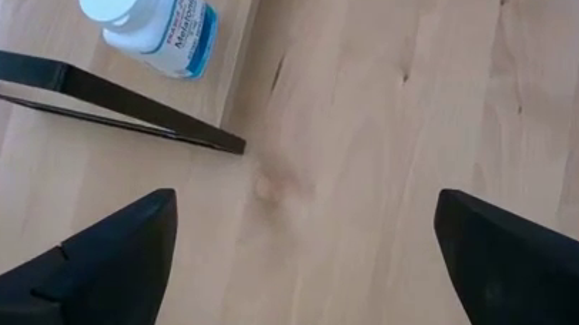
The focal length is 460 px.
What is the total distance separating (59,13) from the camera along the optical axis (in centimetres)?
33.3

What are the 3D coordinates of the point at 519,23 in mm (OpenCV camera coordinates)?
(143, -87, 291)

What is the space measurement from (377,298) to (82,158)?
249mm

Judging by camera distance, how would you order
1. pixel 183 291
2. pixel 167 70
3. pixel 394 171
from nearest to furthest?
pixel 167 70 < pixel 394 171 < pixel 183 291

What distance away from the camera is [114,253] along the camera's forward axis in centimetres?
7.4

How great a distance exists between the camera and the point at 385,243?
0.971 feet

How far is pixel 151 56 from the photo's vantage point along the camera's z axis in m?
0.251

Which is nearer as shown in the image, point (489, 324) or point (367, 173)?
point (489, 324)

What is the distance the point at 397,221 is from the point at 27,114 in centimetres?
31.9

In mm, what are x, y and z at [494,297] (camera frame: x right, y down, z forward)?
(37, 24, 87)

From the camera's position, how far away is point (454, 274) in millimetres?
102

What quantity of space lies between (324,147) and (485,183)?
101mm

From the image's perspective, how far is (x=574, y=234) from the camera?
0.887 feet

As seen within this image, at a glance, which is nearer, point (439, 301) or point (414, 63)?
point (439, 301)

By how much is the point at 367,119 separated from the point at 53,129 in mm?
260

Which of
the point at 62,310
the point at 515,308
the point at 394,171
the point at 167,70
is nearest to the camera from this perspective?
the point at 62,310

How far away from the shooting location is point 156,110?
0.215 meters

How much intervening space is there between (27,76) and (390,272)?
0.228 meters

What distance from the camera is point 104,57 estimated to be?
0.316 meters

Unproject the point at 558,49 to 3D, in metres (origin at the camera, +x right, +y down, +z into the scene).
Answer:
(0.162, -0.069, 0.283)

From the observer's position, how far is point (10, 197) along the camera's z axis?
0.381 metres

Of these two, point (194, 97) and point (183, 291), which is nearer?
point (194, 97)

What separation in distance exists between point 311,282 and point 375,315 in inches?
1.73
